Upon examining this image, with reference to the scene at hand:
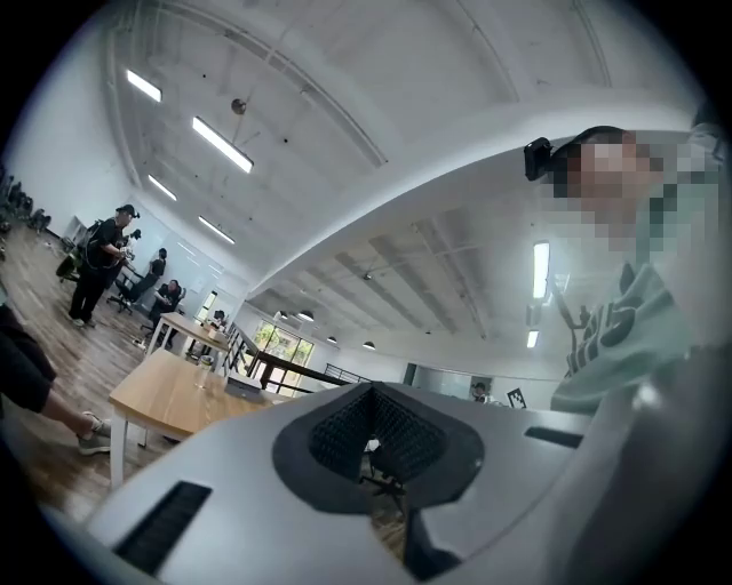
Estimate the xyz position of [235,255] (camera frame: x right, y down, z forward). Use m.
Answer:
(-4.403, -1.334, 4.807)

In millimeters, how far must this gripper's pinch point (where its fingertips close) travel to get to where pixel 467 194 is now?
1052

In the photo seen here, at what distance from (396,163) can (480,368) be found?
239.90 inches

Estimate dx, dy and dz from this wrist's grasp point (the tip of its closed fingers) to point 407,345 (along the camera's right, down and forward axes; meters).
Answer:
(1.670, 2.100, 7.069)

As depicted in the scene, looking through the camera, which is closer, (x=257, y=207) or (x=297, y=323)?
(x=257, y=207)

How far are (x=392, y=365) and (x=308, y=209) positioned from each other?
6717 mm

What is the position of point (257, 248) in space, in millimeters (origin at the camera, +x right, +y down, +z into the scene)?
(-3786, -1620, 5230)

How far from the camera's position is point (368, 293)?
228.74 inches

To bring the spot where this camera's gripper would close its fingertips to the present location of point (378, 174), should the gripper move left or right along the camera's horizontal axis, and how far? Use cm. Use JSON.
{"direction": "right", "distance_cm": 10.8}

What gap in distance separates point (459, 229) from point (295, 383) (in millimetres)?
9614

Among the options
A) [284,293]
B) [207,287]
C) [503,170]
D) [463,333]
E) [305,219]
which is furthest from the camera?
[284,293]

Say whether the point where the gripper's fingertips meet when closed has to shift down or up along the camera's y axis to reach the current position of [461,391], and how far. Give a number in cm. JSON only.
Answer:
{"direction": "down", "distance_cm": 379.4}

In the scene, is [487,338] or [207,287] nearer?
[207,287]

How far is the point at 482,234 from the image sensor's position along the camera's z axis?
2277 mm

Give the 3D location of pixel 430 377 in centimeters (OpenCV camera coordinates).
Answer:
(268.7, 356.9, 687.5)

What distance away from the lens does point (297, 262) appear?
84.57 inches

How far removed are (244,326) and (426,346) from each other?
25.905 feet

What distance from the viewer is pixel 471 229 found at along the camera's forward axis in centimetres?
227.5

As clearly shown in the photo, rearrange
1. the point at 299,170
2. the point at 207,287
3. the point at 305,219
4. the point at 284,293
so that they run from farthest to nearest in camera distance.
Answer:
1. the point at 284,293
2. the point at 207,287
3. the point at 305,219
4. the point at 299,170

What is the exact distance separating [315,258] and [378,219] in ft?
3.38

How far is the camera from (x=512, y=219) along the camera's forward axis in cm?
182.4

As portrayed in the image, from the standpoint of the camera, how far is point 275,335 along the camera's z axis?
7673mm

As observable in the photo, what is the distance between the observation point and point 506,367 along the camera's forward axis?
4.35 meters

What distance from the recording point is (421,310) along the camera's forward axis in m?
5.72

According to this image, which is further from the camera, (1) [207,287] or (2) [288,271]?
(1) [207,287]

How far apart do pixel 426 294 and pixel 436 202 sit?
3.83 m

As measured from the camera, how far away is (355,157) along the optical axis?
2002 millimetres
